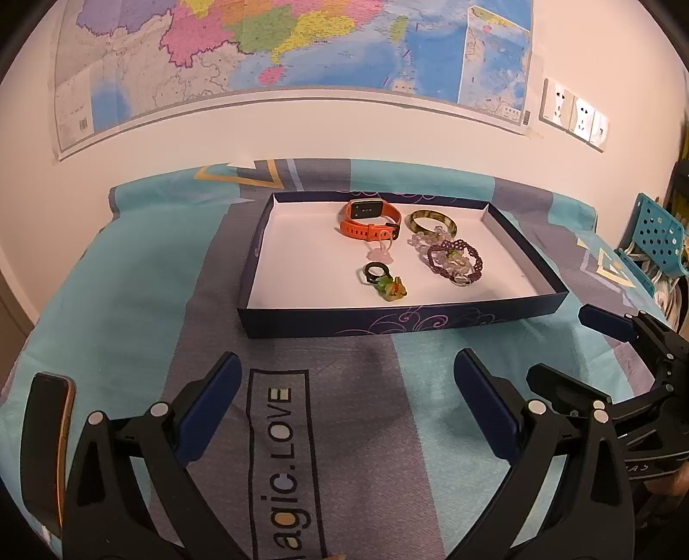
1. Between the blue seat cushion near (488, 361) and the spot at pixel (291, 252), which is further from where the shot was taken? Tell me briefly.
I'd need a view that shows the blue seat cushion, and this one doesn't.
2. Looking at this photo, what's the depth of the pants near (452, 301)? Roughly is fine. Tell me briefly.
I can't spot any pants.
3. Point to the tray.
(388, 321)
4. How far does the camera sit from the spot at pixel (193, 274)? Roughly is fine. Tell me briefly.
Somewhere near 23 cm.
